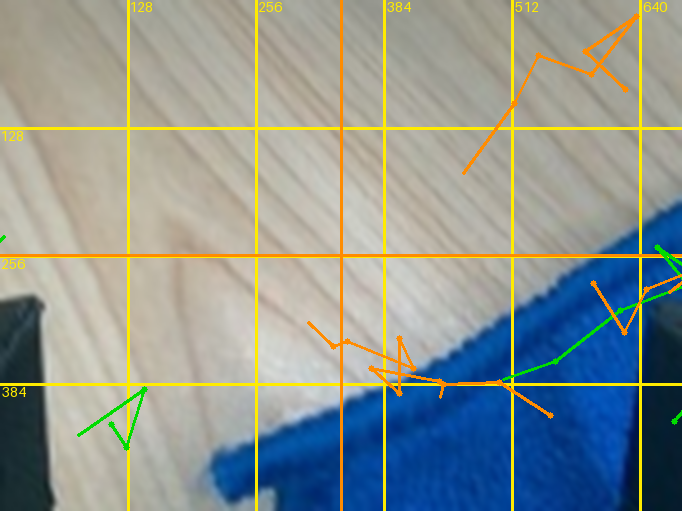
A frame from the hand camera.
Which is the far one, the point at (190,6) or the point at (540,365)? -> The point at (190,6)
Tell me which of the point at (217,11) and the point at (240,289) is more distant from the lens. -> The point at (217,11)
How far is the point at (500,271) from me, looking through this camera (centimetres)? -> 13.9 cm
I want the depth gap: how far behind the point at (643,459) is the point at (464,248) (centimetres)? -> 4.3 cm
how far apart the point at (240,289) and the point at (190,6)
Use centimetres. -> 5.5 cm
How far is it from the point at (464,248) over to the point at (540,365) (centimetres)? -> 2.0 cm
